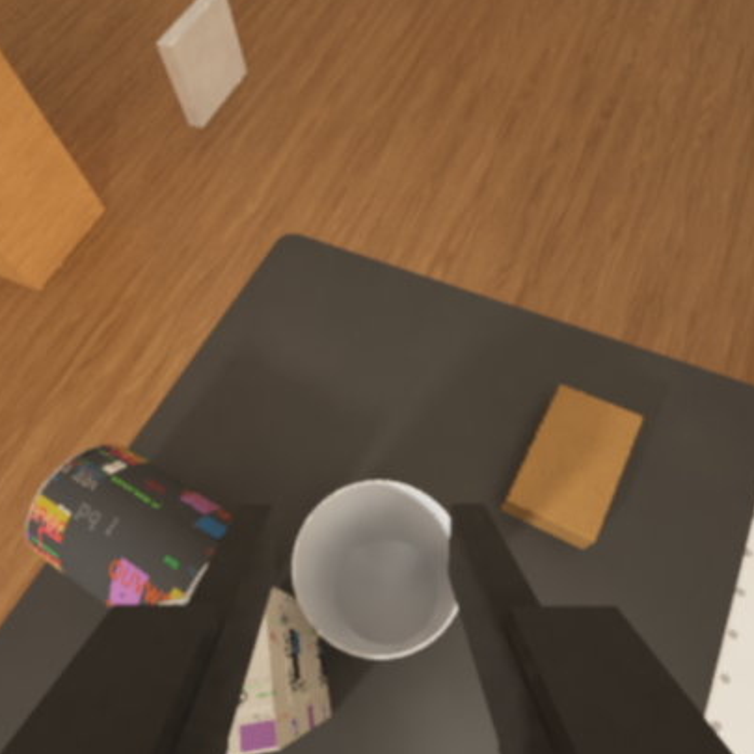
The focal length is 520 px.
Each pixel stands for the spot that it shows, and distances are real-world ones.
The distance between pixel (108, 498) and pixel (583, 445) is 0.26 metres.
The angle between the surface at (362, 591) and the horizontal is 0°.
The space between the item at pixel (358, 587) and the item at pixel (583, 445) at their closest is 0.05 metres.
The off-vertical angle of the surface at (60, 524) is 67°.
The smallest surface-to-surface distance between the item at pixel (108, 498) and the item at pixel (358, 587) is 0.04 metres.
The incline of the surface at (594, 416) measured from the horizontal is 0°.
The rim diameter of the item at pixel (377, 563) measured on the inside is 0.07 metres.
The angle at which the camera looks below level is 60°.
